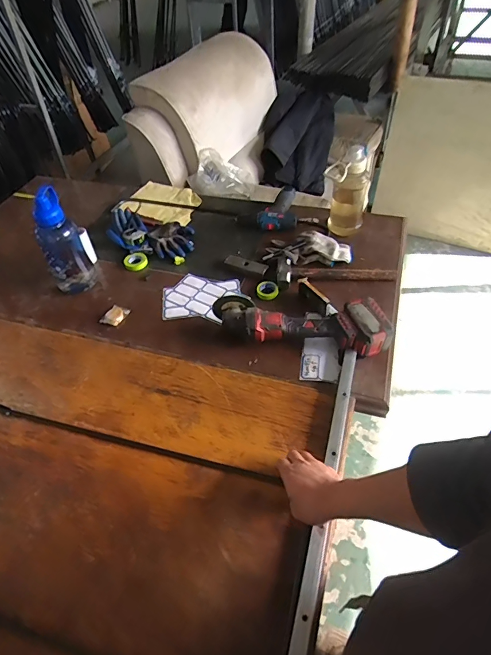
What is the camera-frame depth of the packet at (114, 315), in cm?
104.3
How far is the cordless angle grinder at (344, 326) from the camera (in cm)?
93.9
